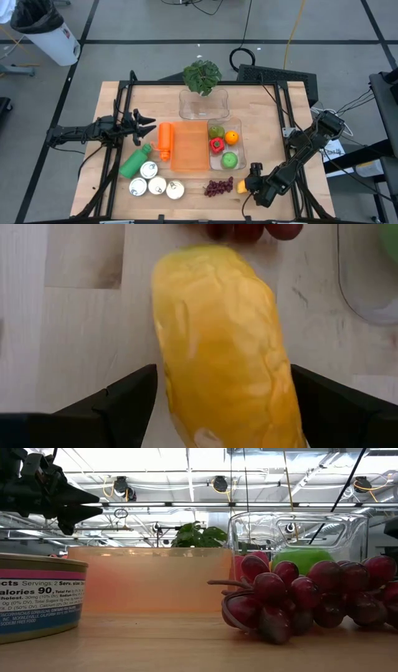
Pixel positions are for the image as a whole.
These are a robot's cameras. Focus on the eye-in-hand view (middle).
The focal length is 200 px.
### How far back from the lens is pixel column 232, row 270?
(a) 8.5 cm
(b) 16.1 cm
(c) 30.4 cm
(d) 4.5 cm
a

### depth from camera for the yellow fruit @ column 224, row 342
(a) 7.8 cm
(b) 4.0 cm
a

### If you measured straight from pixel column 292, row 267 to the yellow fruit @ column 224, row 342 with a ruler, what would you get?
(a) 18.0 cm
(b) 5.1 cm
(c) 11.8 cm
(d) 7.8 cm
d

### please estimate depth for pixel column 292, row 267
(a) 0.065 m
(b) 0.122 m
b

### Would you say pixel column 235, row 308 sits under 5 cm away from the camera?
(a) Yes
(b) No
b

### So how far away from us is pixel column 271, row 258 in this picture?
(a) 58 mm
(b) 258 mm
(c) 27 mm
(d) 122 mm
d

